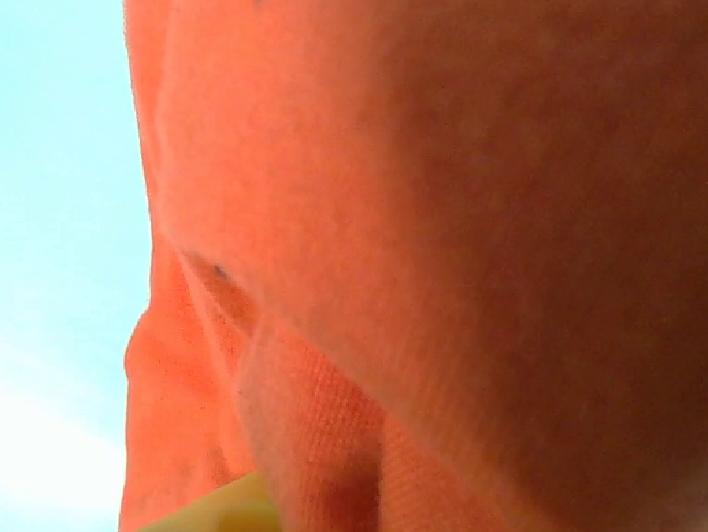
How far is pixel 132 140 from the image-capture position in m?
0.180

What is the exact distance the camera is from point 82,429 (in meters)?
0.187

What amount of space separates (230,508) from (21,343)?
0.479 ft

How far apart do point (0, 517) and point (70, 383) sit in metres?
0.053

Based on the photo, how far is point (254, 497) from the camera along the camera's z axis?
7.4cm

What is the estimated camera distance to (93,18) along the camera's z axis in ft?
0.576

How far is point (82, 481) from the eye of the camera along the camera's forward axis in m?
0.189

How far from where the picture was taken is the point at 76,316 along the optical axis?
18.3 centimetres

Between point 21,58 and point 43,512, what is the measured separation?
152 mm

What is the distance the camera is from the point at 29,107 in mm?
175

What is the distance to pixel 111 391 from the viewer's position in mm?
187

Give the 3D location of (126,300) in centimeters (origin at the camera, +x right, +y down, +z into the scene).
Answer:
(-7.7, 1.2, 18.5)

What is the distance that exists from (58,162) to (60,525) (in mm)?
126

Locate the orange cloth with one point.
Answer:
[485, 204]

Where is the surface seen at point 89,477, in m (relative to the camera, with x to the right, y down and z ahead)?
(-0.093, 0.075, 0.189)
